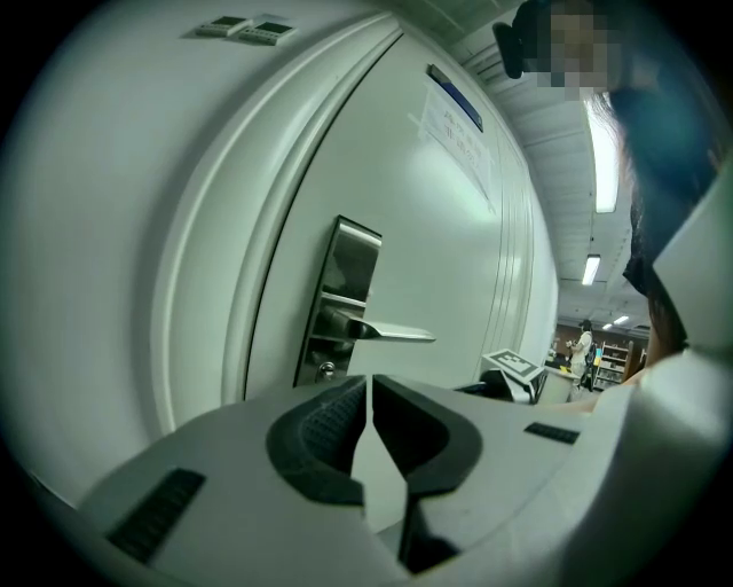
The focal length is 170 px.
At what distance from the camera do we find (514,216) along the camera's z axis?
55.8 cm

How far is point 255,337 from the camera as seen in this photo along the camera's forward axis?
0.586 feet

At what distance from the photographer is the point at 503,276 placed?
0.498 metres

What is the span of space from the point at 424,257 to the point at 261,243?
252 mm

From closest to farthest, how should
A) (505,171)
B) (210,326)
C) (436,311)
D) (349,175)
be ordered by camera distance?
(210,326), (349,175), (436,311), (505,171)

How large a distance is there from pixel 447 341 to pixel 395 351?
5.82 inches

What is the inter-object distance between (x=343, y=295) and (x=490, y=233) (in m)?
0.484

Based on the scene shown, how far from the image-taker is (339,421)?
7.5 centimetres

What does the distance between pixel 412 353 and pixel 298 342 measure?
205mm

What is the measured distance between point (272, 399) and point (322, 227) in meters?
0.191

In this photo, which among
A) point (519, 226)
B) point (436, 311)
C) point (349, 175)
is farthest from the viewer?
point (519, 226)

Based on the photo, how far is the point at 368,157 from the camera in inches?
8.87

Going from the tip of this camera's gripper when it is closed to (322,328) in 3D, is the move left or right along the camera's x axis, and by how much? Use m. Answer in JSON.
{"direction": "left", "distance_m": 0.062}

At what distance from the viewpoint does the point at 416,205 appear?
27.8 centimetres

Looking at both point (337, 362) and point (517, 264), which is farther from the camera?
point (517, 264)

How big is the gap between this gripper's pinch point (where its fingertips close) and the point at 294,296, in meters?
0.137

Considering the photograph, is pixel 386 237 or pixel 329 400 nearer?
pixel 329 400

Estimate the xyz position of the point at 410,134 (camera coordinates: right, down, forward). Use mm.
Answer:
(85, -307, 261)

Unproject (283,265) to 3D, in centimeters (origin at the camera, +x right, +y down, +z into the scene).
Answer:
(-9.6, -3.2, 18.8)

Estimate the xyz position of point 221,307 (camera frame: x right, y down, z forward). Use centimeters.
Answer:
(-15.5, 1.6, 15.3)

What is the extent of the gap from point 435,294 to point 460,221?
184 millimetres

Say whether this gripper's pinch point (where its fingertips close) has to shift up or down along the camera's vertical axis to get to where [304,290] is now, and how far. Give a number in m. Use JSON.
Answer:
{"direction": "up", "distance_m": 0.056}

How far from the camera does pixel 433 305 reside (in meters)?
0.319

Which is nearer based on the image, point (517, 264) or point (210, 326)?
point (210, 326)

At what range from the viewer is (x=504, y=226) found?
49.1 cm

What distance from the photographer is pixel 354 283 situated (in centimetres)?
22.3

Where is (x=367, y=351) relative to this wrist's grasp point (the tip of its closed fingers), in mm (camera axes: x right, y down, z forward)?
(-7, 36, 145)
